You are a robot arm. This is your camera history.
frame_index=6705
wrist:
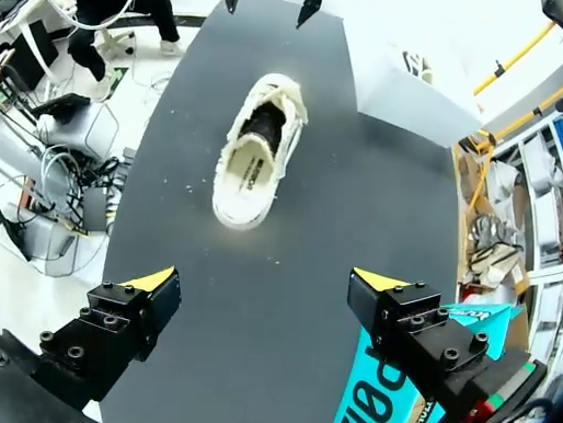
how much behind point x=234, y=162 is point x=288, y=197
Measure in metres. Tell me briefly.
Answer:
Point x=288, y=197 sits 0.047 metres further back.
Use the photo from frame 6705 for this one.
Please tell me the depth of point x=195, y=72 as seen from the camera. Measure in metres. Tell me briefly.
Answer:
0.355 metres or so.
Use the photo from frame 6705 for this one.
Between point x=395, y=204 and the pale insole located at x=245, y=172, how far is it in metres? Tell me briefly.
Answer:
Approximately 0.279 metres.
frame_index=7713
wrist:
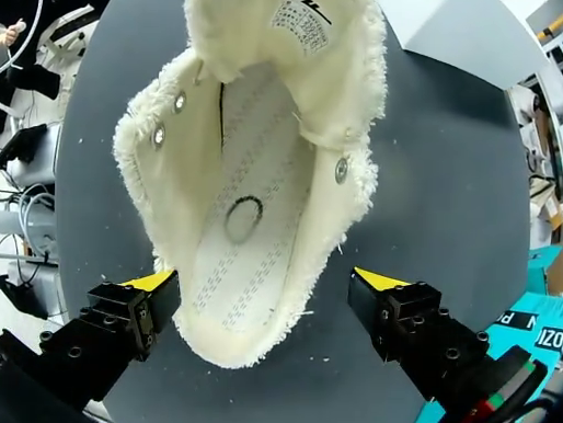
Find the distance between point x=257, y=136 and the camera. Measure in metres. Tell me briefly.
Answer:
About 0.156 metres from the camera.
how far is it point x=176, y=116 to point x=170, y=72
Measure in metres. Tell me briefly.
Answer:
It's about 0.020 metres.
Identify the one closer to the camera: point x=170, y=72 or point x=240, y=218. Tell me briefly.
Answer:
That would be point x=170, y=72.
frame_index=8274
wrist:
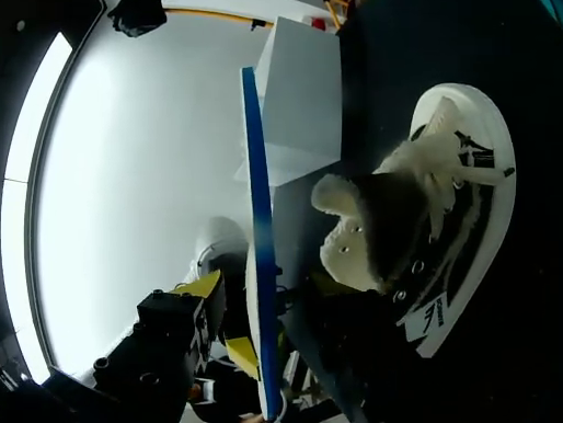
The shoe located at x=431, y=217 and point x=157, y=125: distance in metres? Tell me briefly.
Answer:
Looks like 1.703 metres.
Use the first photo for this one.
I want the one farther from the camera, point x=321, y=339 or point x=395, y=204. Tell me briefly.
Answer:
Point x=395, y=204 is more distant.
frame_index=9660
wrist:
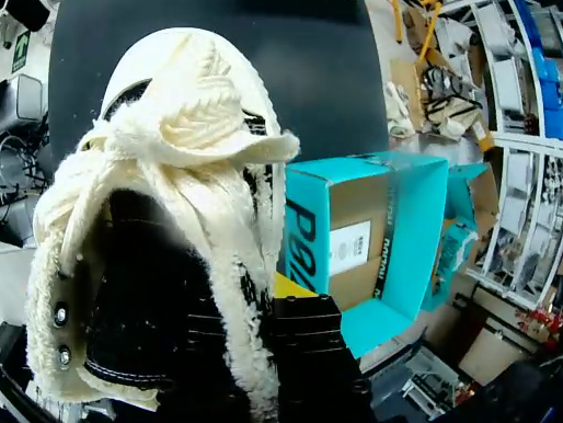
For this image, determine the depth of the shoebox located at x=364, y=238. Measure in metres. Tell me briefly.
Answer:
The shoebox located at x=364, y=238 sits about 0.516 metres away.
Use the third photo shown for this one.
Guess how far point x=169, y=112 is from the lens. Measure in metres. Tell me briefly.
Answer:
1.392 metres from the camera.
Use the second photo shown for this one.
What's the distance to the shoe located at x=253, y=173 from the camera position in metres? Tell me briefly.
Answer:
0.155 metres or so.
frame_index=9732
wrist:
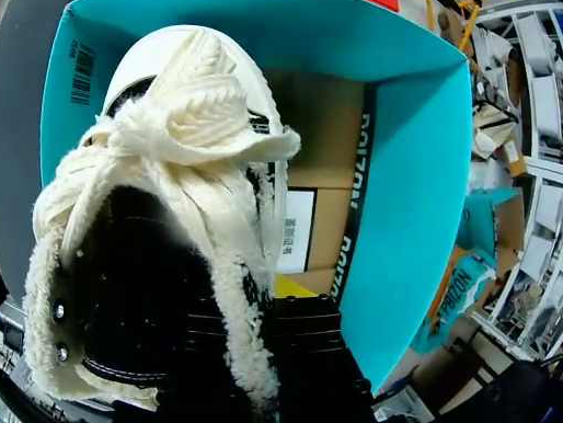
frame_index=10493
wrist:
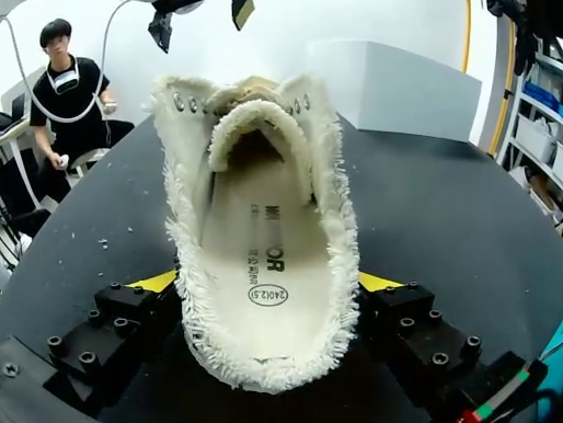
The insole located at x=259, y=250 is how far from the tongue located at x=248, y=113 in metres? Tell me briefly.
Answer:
About 0.068 metres apart.
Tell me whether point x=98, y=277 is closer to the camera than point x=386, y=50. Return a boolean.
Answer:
True
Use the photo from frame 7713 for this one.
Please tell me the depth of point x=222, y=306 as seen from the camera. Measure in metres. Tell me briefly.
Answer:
0.146 metres from the camera.
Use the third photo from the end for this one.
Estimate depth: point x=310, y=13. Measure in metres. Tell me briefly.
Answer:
About 0.333 metres.
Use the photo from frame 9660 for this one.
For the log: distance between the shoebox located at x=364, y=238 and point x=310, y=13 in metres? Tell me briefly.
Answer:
About 0.506 metres apart.
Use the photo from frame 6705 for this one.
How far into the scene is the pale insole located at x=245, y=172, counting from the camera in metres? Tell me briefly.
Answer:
About 0.308 metres from the camera.
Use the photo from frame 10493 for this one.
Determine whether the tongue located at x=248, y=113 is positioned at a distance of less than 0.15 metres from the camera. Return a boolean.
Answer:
True
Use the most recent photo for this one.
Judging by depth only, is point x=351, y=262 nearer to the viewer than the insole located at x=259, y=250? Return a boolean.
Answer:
True
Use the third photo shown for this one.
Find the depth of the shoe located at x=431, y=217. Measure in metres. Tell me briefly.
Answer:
Roughly 0.107 metres.
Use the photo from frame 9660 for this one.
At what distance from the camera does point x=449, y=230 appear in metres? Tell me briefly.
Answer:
Looks like 1.137 metres.
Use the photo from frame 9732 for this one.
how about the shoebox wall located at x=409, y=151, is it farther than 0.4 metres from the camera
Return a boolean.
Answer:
False
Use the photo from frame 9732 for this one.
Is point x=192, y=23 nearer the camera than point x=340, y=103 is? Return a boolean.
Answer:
True
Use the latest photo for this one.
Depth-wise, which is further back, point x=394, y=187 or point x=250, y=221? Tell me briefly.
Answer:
Point x=394, y=187, I'd say.
